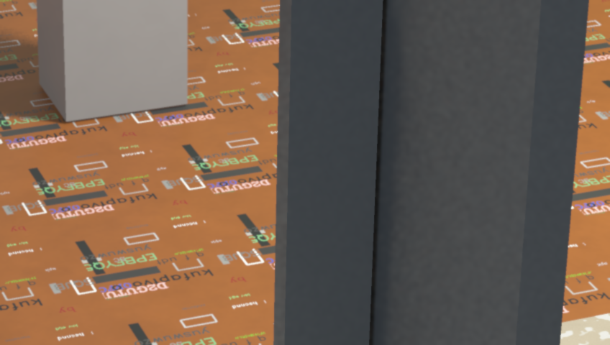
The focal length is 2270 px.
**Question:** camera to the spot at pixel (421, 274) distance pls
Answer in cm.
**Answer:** 55 centimeters

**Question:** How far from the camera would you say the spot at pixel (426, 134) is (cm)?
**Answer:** 54 centimeters

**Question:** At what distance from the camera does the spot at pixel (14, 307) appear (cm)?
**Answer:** 267 centimeters

